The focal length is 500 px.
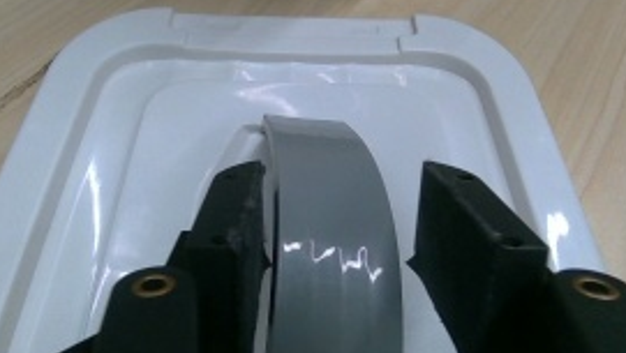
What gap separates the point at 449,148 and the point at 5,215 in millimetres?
141

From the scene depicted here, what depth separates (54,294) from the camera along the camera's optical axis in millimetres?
138

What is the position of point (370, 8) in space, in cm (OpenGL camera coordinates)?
(2.4, 7.2, -21.4)

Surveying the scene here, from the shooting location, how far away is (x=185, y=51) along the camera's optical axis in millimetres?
183

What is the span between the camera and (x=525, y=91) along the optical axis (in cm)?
17.5

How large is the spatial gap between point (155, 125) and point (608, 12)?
19.6 cm

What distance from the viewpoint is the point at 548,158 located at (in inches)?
6.25

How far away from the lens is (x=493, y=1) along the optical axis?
220 millimetres

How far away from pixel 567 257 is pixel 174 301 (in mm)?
115

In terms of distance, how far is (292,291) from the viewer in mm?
84

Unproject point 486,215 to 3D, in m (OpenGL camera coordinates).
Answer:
(0.027, -0.006, -0.080)

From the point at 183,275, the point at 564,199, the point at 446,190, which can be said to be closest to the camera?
the point at 183,275

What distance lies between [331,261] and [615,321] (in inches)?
1.66

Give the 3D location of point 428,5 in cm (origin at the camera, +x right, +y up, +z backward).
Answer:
(5.0, 7.4, -21.7)

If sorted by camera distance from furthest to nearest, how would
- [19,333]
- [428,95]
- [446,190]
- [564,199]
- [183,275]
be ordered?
1. [428,95]
2. [564,199]
3. [19,333]
4. [446,190]
5. [183,275]

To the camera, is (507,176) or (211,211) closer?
(211,211)

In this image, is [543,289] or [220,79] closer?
[543,289]

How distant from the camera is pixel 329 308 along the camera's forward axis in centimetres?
8.3

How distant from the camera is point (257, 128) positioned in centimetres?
17.1

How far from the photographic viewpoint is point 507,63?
0.597ft

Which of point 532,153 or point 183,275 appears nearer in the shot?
point 183,275

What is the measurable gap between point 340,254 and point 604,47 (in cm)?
17.7

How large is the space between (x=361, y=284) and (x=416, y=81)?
0.12m
